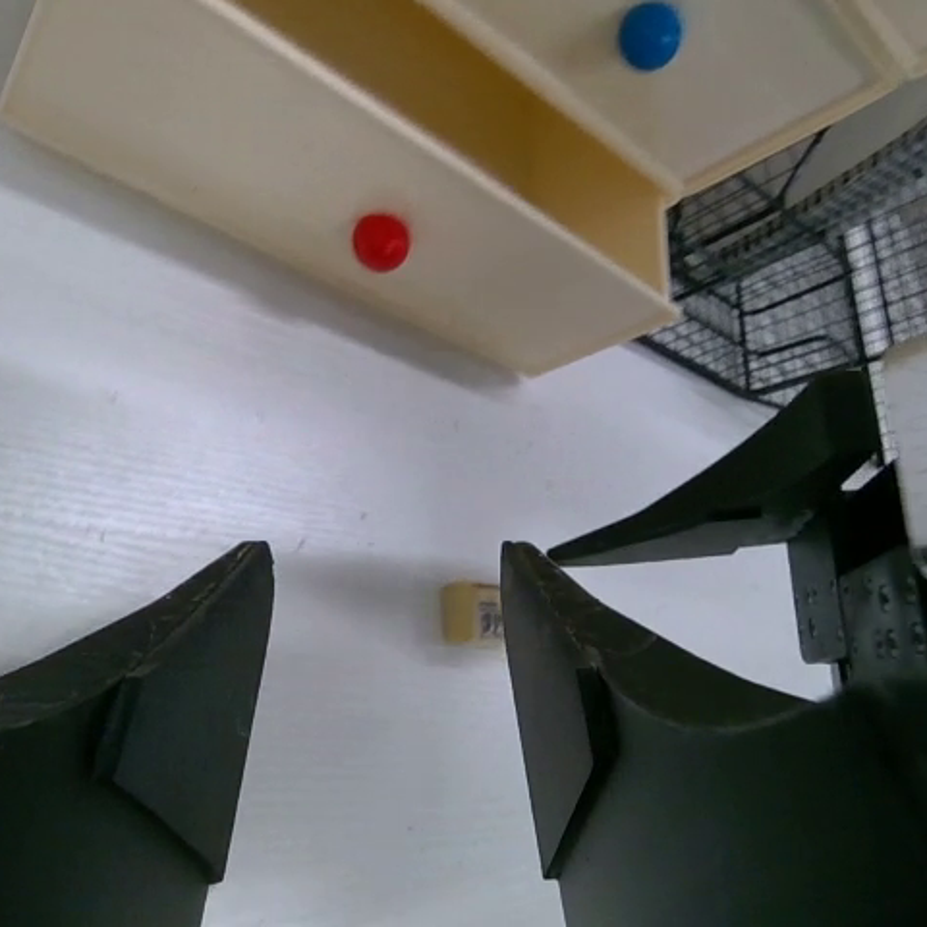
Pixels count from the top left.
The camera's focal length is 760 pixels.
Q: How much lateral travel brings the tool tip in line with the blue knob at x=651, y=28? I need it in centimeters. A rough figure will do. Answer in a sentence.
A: Relative to the jaws, the side-to-side position of the blue knob at x=651, y=28 is 8 cm to the right.
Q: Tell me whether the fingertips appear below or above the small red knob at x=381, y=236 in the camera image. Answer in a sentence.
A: In the camera image, the fingertips are below the small red knob at x=381, y=236.
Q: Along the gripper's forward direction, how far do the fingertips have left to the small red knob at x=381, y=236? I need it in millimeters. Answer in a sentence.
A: The small red knob at x=381, y=236 lies ahead of the gripper tips, along the gripper axis, by 128 mm.
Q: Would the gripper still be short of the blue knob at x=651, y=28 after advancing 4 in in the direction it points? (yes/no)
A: Yes
